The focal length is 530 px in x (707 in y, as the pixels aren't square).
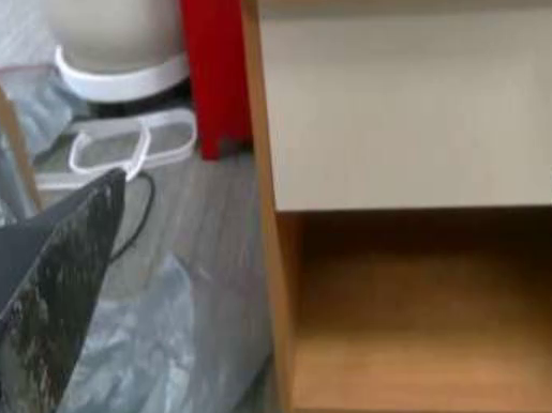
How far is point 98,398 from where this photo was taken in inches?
22.84

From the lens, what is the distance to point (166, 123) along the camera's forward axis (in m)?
1.085

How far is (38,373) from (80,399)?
53.7cm

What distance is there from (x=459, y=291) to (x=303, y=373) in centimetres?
21.6

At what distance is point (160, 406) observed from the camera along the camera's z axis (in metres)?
0.552

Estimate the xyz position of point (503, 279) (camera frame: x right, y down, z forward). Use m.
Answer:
(0.291, 0.070, 0.664)

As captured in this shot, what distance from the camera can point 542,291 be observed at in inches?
25.38

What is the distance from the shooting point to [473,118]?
39.4 centimetres

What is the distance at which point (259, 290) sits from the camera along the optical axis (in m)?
0.671

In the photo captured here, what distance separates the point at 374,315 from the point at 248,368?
16.2 centimetres

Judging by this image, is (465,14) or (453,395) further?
(453,395)

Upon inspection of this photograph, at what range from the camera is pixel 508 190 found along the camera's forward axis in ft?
1.390

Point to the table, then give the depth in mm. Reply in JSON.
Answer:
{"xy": [420, 98], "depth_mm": 391}

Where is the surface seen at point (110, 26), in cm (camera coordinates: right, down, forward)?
(-31.4, -25.9, 99.5)

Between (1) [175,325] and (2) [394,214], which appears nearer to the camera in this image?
(1) [175,325]

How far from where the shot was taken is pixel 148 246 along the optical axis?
2.853 ft

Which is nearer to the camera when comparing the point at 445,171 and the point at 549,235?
the point at 445,171
